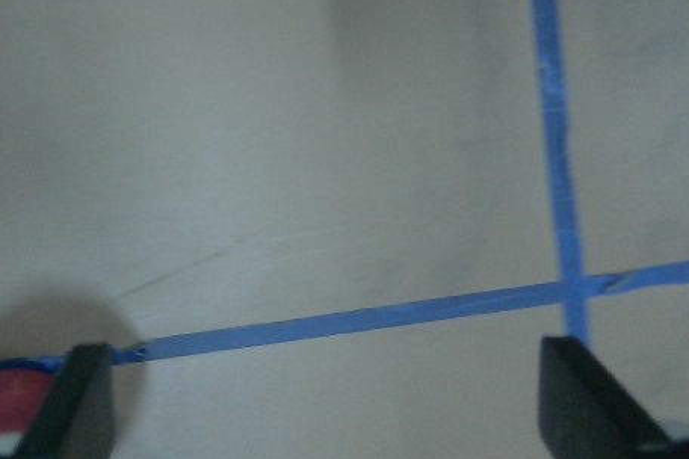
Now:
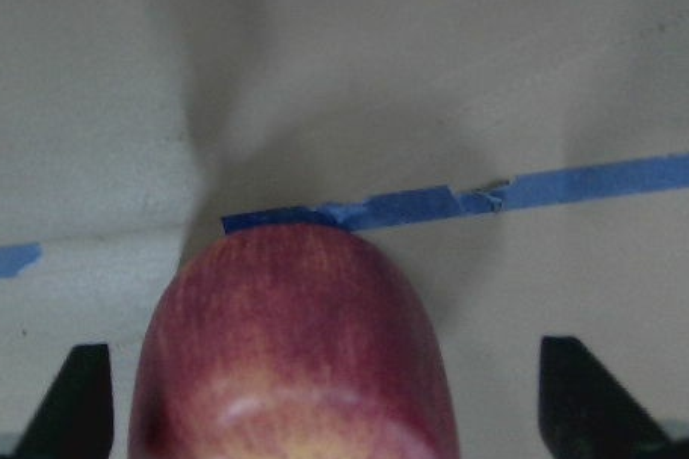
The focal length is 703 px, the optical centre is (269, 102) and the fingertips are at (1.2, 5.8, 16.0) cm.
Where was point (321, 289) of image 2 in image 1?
[5, 410]
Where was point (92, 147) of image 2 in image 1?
out of view
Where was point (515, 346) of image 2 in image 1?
[173, 451]
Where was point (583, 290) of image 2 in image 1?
[208, 412]
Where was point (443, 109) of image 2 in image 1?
[103, 299]
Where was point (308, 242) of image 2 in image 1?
[14, 382]
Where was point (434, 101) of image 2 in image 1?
[97, 295]
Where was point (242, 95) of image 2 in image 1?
out of view
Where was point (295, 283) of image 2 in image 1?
out of view
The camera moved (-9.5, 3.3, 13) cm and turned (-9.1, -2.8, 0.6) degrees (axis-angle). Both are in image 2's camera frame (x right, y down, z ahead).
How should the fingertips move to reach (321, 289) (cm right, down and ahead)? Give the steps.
Same point in image 1: (5, 410)
Lens distortion: small
With the camera's turn undone = (5, 410) rotated by (9.1, 2.8, -0.6) degrees = (59, 283)
Shift in x = 59 - 321 = -262 px
Pixels from centre = 59 - 269 = -210 px
Depth = (focal length * move right - pixels from centre * move ahead) / shift = (703 * (-9.5) - (-210) * 13) / (-262) = (-6678.5 - (-2730)) / (-262) = -3948.5 / (-262) = 15.1 cm
Right of the camera = (x - centre x) * depth / focal length = (321 - 269) * 15.1 / 703 = 1.1 cm
Down from the camera = (y - centre y) * depth / focal length = (289 - 102) * 15.1 / 703 = 4.0 cm
Offset = (right, down, depth) - fingertips = (1.1, 4.0, 15.1) - (1.2, 5.8, 16.0) = (-0.1, -1.8, -0.9) cm
Between the fingers? no
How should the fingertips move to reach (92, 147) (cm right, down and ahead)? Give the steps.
Same point in image 1: out of view, so can't triangulate
Estimated depth: about 17.9 cm
Right of the camera = (x - centre x) * depth / focal length = (92 - 269) * 17.9 / 703 = -4.5 cm
Down from the camera = (y - centre y) * depth / focal length = (147 - 102) * 17.9 / 703 = 1.1 cm
Offset = (right, down, depth) - fingertips = (-4.5, 1.1, 17.9) - (1.2, 5.8, 16.0) = (-5.7, -4.7, 1.9) cm
Between the fingers? no
